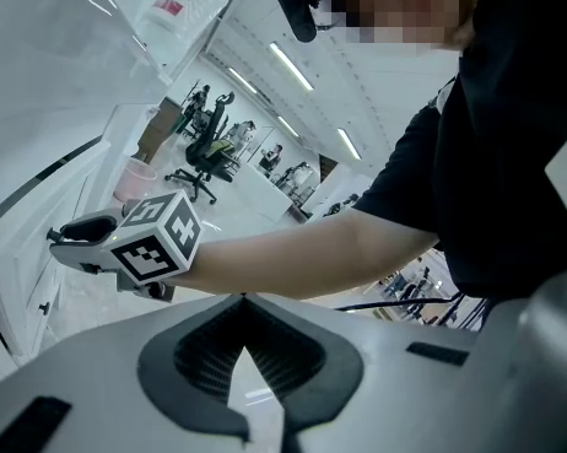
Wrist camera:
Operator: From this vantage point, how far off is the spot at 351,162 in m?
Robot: Roughly 5.67 m.
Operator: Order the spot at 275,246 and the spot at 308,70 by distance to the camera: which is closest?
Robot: The spot at 275,246.
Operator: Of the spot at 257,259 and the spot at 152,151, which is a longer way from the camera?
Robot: The spot at 152,151.
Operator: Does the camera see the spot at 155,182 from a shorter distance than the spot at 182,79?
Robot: Yes.
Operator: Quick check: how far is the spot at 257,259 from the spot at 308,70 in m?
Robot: Roughly 4.46 m.
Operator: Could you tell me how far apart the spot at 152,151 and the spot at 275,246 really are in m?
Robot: Roughly 1.75 m.
